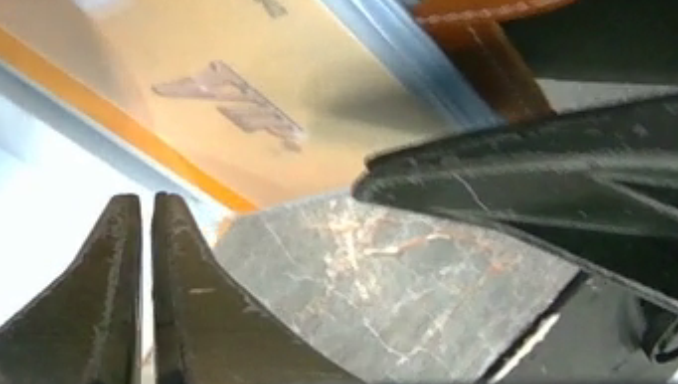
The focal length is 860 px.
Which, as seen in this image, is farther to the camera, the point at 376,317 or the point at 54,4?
the point at 376,317

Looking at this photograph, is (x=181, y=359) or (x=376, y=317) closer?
(x=181, y=359)

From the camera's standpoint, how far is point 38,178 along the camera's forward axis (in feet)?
0.531

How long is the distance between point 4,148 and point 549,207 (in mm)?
98

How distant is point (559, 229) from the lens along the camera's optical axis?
16.6 cm

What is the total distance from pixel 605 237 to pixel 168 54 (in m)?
0.086

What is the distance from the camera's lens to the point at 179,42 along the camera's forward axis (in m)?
0.137

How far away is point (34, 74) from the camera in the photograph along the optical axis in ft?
0.483

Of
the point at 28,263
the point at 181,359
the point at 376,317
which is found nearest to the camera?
the point at 181,359

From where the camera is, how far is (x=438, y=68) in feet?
0.484

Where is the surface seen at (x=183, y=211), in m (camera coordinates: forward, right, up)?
(0.129, -0.024, -0.003)

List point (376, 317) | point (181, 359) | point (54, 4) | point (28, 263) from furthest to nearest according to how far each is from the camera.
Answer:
1. point (376, 317)
2. point (28, 263)
3. point (54, 4)
4. point (181, 359)

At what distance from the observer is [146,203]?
0.184 meters

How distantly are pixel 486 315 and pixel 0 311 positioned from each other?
191 millimetres

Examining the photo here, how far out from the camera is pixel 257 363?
7.9 centimetres

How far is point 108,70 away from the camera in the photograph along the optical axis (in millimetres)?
145

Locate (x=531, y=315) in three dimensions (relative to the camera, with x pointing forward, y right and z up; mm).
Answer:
(343, 68, -44)

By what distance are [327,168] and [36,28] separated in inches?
2.59

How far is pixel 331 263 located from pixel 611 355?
0.640 feet

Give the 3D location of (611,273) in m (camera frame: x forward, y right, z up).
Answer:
(0.169, 0.047, -0.014)

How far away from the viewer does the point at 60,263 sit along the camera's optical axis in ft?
0.570

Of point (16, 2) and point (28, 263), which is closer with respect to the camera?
point (16, 2)

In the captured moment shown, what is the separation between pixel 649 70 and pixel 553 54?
20 millimetres
